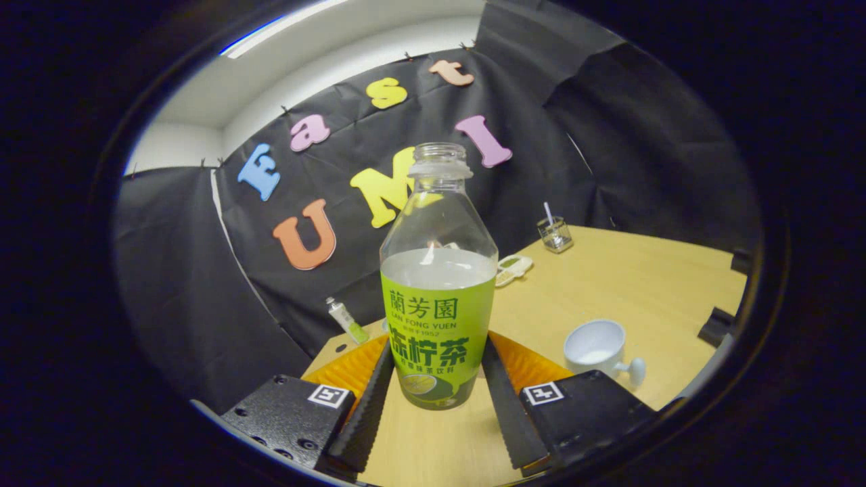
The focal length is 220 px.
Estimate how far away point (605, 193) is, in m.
0.80
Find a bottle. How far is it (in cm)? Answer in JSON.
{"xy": [437, 276], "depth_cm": 8.9}
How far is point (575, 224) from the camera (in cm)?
84.9
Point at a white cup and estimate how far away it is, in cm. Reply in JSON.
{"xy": [597, 339], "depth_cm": 18.3}
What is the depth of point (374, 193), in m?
0.82
